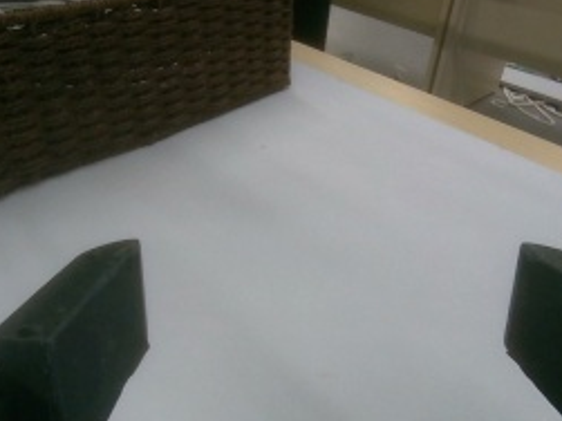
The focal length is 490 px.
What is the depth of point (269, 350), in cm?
26.5
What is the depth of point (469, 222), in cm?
35.9
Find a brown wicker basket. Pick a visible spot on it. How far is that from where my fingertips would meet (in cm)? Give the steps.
Where the fingertips would meet: at (319, 261), depth ≈ 11.2 cm
Brown wicker basket: at (1, 99), depth ≈ 32.2 cm
Ahead = object depth - fingertip depth = 32.2 - 11.2 = 21.0 cm
Right of the fingertips ≈ -19.5 cm
Down from the fingertips ≈ -9.5 cm
Straight-line distance = sqrt(ahead^2 + right^2 + down^2) = sqrt(21.0^2 + (-19.5)^2 + (-9.5)^2) = 30.2 cm
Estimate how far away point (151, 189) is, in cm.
37.4
